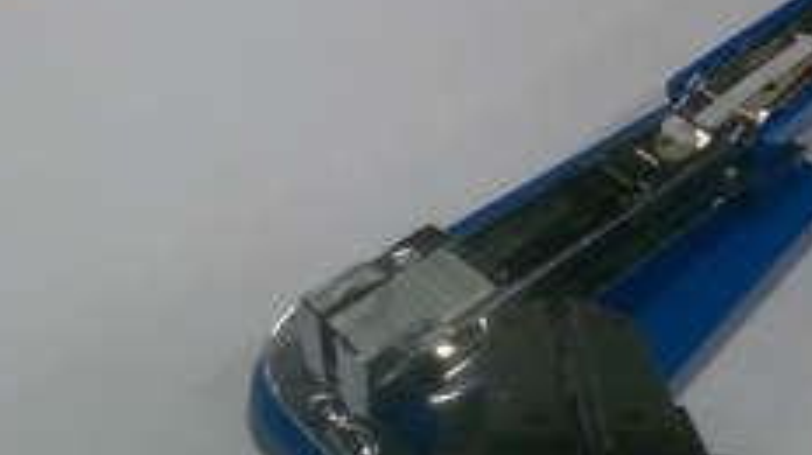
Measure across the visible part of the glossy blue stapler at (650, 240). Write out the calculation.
Physical size: about 4.5 cm
Edge pixels: (595, 149), (715, 346)
Size in pixels = sqrt((715 - 595)^2 + (346 - 149)^2) = 231 px
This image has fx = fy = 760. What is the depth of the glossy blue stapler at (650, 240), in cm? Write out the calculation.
Depth = focal length * physical size / size in pixels = 760 * 4.5 / 231 = 14.8 cm
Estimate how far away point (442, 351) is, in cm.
11.2
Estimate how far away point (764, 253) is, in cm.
16.0
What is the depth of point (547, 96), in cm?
20.7
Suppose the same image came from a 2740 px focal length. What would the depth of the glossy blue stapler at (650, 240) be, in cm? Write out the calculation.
Depth = focal length * physical size / size in pixels = 2740 * 4.5 / 231 = 53.4 cm
